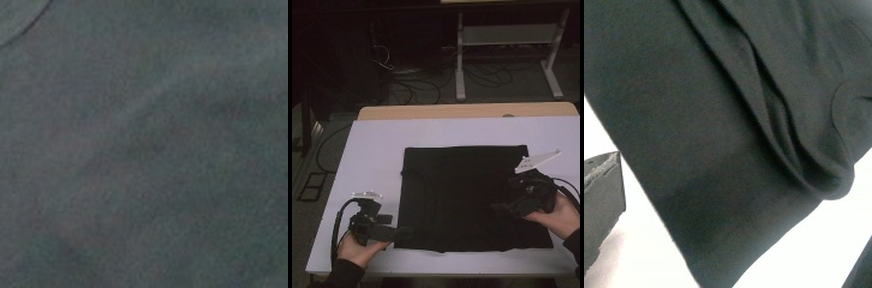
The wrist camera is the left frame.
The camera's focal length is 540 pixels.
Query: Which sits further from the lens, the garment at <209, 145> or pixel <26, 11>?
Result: pixel <26, 11>
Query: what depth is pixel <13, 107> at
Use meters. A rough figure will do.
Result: 0.23 meters
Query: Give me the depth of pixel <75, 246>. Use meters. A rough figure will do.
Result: 0.19 meters
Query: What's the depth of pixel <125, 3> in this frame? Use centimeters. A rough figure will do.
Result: 26 centimeters
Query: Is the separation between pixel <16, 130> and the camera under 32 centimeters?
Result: yes
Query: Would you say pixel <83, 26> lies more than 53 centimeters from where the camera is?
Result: no
